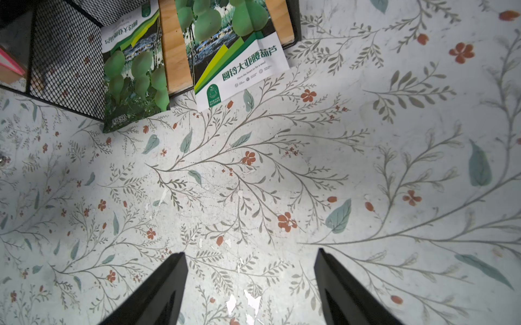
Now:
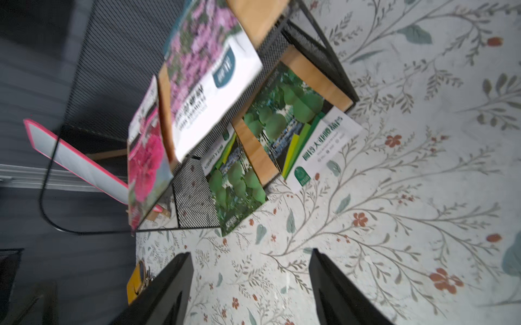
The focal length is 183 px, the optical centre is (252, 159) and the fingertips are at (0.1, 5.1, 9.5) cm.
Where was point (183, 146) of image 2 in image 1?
out of view
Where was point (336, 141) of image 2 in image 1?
[259, 70]
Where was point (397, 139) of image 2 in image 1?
[312, 96]
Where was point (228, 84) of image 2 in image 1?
out of view
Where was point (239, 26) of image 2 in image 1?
out of view
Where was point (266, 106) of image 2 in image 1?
out of view
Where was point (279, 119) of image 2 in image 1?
[214, 18]
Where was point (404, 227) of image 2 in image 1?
[279, 175]
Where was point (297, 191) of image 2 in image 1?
[205, 112]
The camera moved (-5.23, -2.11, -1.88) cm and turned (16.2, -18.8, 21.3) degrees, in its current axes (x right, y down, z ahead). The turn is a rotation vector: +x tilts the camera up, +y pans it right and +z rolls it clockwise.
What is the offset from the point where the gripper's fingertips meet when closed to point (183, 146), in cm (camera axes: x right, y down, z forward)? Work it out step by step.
Match in image 1: out of view, so can't triangulate
Estimated depth ≈ 17.2 cm
Right of the camera = (x - centre x) × depth / focal length = (183 - 252) × 17.2 / 183 = -6.5 cm
Down from the camera = (y - centre y) × depth / focal length = (146 - 159) × 17.2 / 183 = -1.2 cm
Offset = (right, down, depth) - fingertips = (-6.5, -1.2, 17.2) - (0.1, 5.1, 9.5) = (-6.6, -6.3, 7.7) cm
If I closed now, would that point be between the fingertips? no
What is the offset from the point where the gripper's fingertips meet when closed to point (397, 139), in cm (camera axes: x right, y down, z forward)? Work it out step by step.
Match in image 1: (312, 96)
Lens distortion: small
Corrected for the turn = (312, 96) rotated by (-16.2, 18.8, -21.3) degrees = (358, 114)
Disparity in x = 358 - 397 = -39 px
Pixels from centre = 358 - 252 = 106 px
Depth = (focal length × move right - pixels from centre × move ahead) / disparity = (183 × (-5.23) - 106 × (-1.88)) / (-39) = (-957.09 - (-199.28)) / (-39) = -757.81 / (-39) = 19.4 cm
Right of the camera ≈ 15.5 cm
Down from the camera ≈ -2.0 cm
Offset = (right, down, depth) - fingertips = (15.5, -2.0, 19.4) - (0.1, 5.1, 9.5) = (15.4, -7.1, 9.9) cm
If I closed now, would that point be between the fingertips? no
